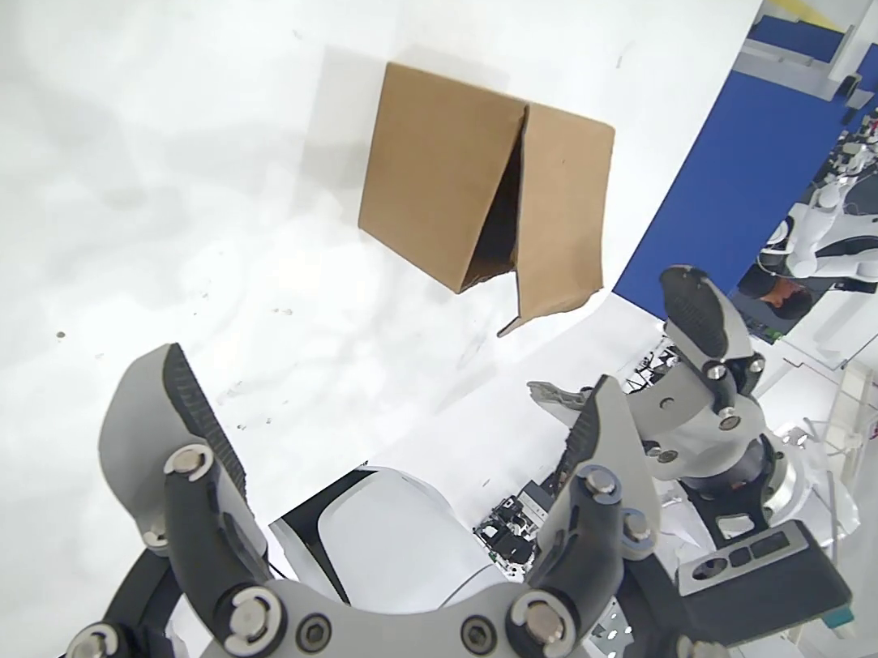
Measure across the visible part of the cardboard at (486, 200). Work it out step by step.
Physical size ≈ 8.1 cm
Edge pixels: (461, 291), (516, 99)
Size in the image = √((516 − 461)² + (291 − 99)²) = 200 px
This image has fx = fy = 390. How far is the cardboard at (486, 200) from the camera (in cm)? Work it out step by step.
Distance = focal length × physical size ÷ size in the image = 390 × 8.1 ÷ 200 = 15.8 cm
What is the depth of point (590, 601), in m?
0.06
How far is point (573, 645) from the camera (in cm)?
5.5
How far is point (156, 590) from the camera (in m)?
0.08
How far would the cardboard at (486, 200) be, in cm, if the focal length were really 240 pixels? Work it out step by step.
Distance = focal length × physical size ÷ size in the image = 240 × 8.1 ÷ 200 = 9.7 cm
